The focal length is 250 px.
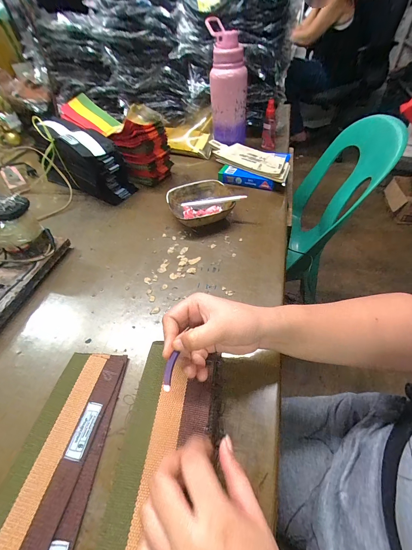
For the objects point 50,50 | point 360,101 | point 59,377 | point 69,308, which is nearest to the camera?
point 59,377

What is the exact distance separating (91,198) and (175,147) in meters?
0.297

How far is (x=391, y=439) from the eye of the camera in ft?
1.015

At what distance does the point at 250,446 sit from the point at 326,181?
1691 mm

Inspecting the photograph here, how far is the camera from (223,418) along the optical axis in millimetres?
288

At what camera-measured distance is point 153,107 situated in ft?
2.823

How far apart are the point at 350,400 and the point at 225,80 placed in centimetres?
69.2

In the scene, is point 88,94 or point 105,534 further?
point 88,94

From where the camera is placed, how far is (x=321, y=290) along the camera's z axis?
4.191 feet

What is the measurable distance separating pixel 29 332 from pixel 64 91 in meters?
0.882

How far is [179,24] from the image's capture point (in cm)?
64.0

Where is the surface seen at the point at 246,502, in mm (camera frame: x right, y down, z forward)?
(30, 168, 189)

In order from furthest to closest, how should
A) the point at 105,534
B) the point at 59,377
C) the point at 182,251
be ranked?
the point at 182,251
the point at 59,377
the point at 105,534

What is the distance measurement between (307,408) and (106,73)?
3.487 feet

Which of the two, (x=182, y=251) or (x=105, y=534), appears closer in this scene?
(x=105, y=534)

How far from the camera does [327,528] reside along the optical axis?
28.2 cm

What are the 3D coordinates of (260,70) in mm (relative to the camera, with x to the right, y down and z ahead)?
(135, -504, 629)

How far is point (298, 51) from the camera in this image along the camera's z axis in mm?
1618

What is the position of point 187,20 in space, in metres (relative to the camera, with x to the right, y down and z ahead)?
(-0.045, -0.624, 0.624)

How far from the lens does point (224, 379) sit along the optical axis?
31.4 centimetres

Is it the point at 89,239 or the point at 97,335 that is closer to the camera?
the point at 97,335

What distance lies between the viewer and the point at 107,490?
25.2 centimetres

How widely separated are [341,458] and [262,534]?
207 mm
